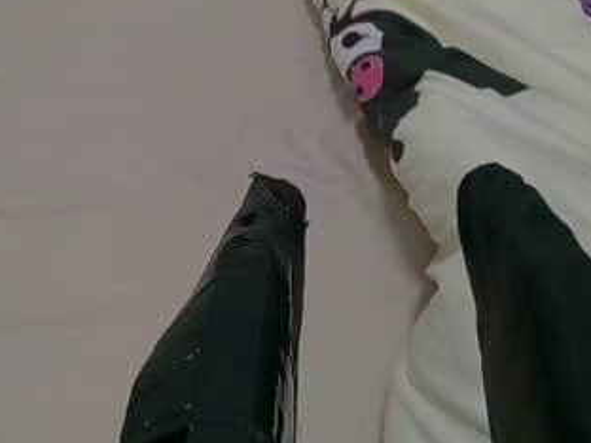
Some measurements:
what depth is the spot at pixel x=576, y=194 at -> 0.427 meters
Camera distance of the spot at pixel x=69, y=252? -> 0.583 meters
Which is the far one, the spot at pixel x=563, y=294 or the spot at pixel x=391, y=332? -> the spot at pixel x=391, y=332
